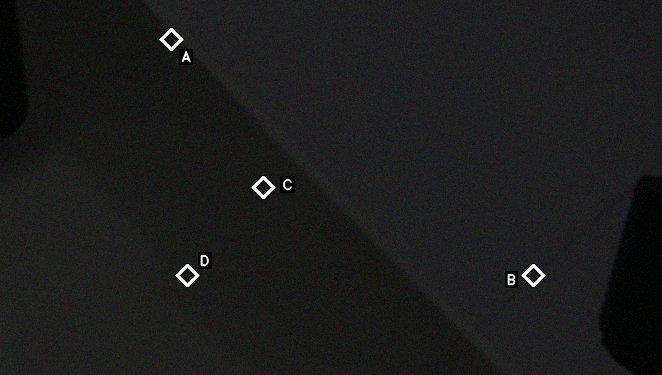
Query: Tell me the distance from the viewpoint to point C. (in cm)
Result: From the lens, point C is about 17.0 cm away.
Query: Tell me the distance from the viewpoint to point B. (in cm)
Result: From where the picture was taken, point B is about 28.4 cm away.
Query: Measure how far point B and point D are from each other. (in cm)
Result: A string stretched from point B to point D would measure 14.1 cm.
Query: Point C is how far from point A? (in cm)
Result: The segment joining point A and point C has a length of 4.4 cm.
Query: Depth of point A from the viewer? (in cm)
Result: Along the camera's viewing axis, point A is 17.2 cm out.
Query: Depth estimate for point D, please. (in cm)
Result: The camera is separated from point D by 22.2 cm.
